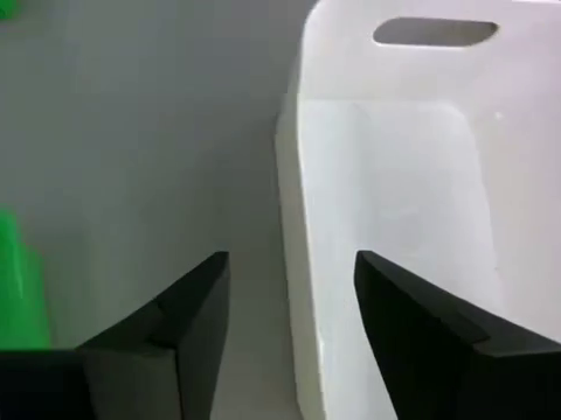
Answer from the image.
the spot at 66,203 or the spot at 443,382 farther away = the spot at 66,203
closer one (the spot at 222,300, the spot at 456,284) = the spot at 222,300
depth gap the spot at 449,268 vs the spot at 559,41 = 44mm
the spot at 222,300 / the spot at 449,268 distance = 169mm
